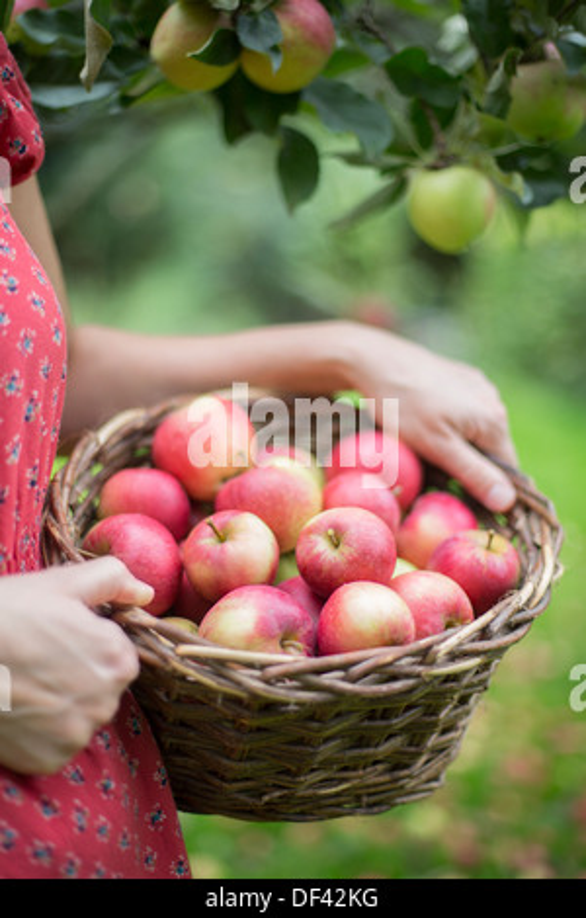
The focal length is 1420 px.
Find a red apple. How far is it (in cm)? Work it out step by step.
Location: (260, 622)
Edge pixels: (206, 616), (315, 629)
Size in the image = √((315 - 206)² + (629 - 616)²) = 110 px
Physical size ≈ 7.3 cm
Distance = focal length · physical size / size in the image = 1420 · 7.3 / 110 = 94.2 cm
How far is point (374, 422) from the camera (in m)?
1.196
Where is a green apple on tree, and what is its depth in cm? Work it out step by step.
Location: (450, 206)
Edge pixels: (409, 217), (495, 192)
Size in the image = √((495 - 409)² + (217 - 192)²) = 90 px
Physical size ≈ 7.0 cm
Distance = focal length · physical size / size in the image = 1420 · 7.0 / 90 = 110.4 cm
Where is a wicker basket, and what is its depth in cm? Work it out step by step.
Location: (305, 700)
Edge pixels: (47, 563), (469, 719)
Size in the image = √((469 - 47)² + (719 - 563)²) = 450 px
Physical size ≈ 28.8 cm
Distance = focal length · physical size / size in the image = 1420 · 28.8 / 450 = 90.9 cm
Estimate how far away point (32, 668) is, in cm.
80.6
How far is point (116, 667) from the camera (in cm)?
82.7
